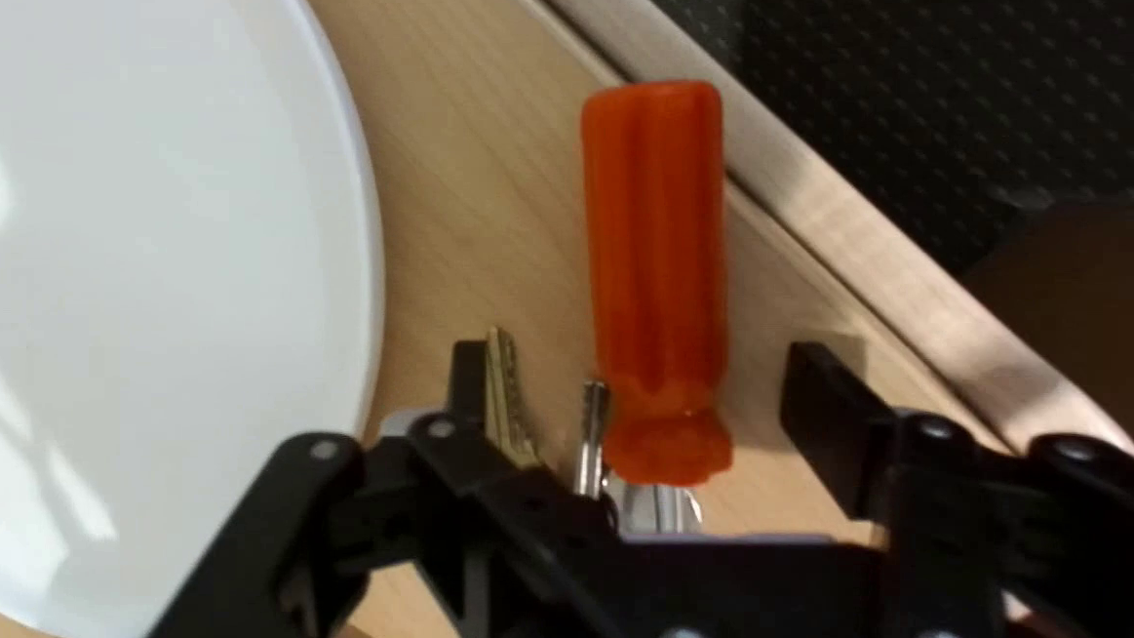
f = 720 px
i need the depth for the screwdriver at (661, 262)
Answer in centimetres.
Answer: 15.5 centimetres
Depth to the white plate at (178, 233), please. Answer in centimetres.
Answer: 21.6 centimetres
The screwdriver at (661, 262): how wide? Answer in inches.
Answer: 1.2 inches
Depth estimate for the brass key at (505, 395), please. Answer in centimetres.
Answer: 18.1 centimetres
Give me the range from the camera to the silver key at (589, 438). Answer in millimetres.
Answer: 178 millimetres
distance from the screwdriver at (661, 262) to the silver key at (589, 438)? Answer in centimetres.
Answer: 5.1 centimetres
